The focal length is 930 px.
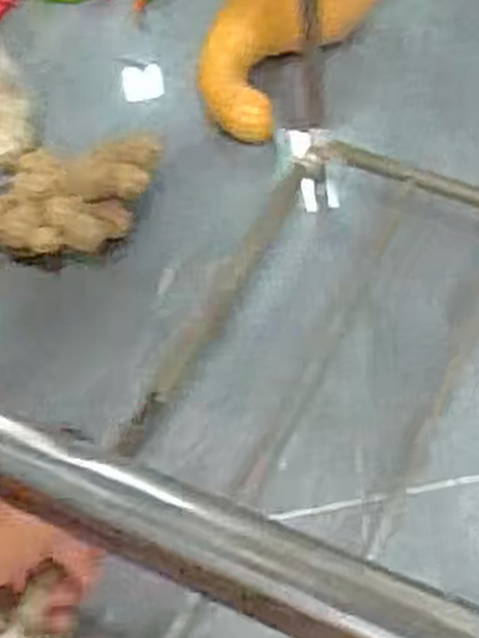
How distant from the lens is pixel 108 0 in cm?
94.5

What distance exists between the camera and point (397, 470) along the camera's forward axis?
2.050ft

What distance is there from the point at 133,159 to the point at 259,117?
12.8cm

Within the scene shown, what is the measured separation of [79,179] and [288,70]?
0.793 feet

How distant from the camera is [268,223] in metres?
0.740

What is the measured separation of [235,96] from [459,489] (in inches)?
15.07

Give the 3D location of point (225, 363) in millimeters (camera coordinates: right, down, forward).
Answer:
(-9, 33, 692)

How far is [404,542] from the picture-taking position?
0.594 meters

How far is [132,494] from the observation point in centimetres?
14.8

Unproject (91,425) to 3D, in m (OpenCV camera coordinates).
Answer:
(-0.106, 0.077, 0.685)

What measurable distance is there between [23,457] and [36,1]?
0.869 metres

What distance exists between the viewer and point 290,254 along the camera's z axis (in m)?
0.726

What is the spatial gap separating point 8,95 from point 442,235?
0.382 m

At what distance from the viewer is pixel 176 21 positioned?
914 mm

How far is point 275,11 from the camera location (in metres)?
0.828

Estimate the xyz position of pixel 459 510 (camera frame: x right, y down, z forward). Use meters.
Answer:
(0.143, 0.124, 0.603)

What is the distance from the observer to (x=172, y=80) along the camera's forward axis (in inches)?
34.12

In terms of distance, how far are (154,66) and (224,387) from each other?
0.355 meters
